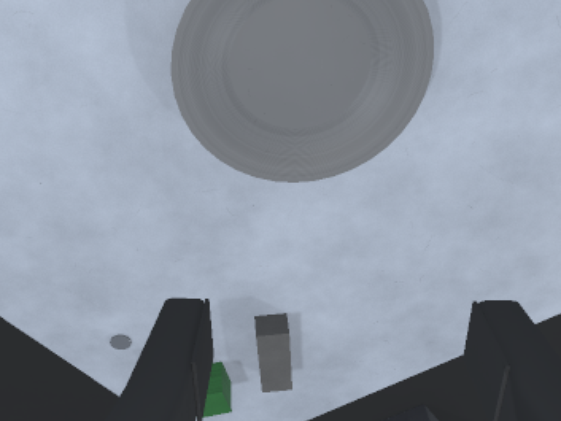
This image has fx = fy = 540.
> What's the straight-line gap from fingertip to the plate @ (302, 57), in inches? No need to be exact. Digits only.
9
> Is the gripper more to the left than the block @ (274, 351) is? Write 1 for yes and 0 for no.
0
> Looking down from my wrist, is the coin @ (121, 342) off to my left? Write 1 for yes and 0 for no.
1
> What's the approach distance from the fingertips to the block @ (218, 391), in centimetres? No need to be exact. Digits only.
25
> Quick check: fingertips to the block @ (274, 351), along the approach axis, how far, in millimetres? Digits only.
258
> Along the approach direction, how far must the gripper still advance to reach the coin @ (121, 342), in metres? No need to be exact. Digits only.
0.26
